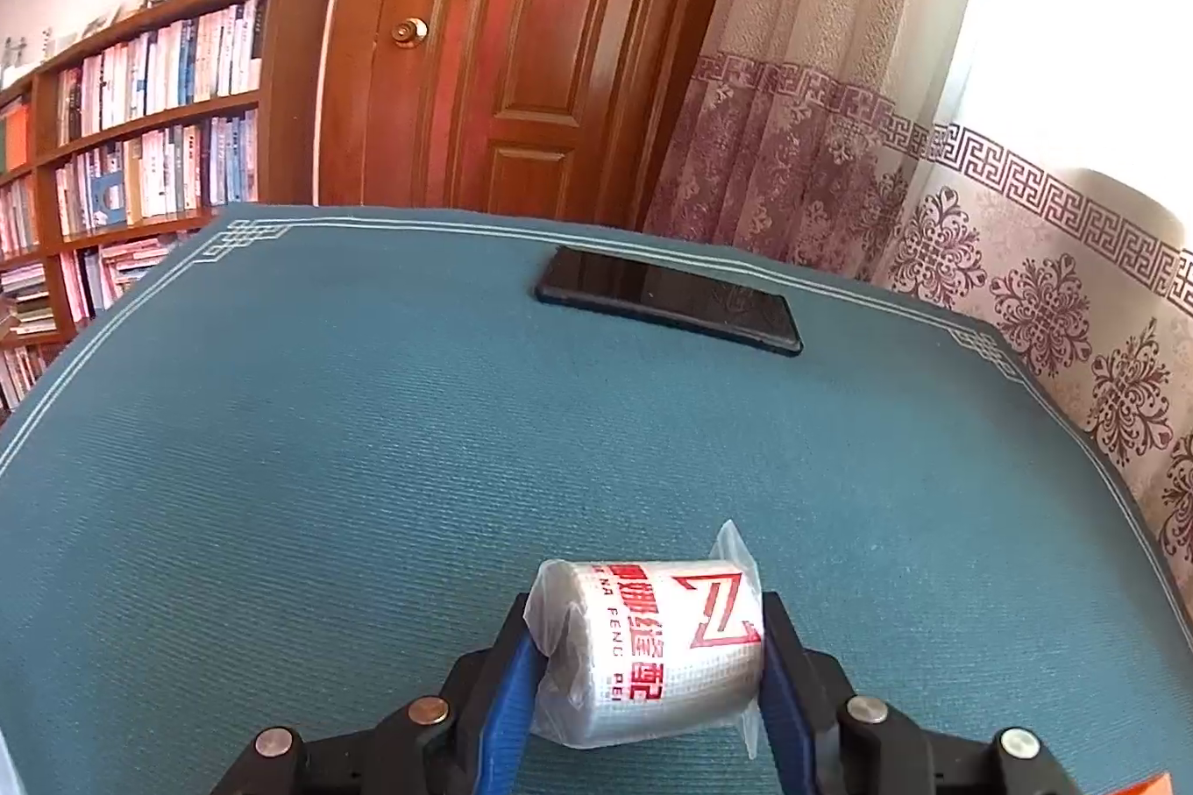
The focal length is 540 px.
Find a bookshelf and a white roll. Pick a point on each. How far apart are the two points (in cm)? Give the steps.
Bookshelf: at (283, 102), depth ≈ 68.8 cm
White roll: at (648, 647), depth ≈ 9.4 cm
Gap across the image ≈ 103.9 cm
Depth gap = 68.8 - 9.4 = 59.4 cm
Straight-line distance = √(gap across the image² + depth gap²) = √(103.9² + 59.4²) = 119.7 cm
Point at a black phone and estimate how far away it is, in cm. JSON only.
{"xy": [585, 280], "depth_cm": 31.3}
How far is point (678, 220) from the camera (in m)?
0.77
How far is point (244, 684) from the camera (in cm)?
11.3
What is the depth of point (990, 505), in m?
0.25
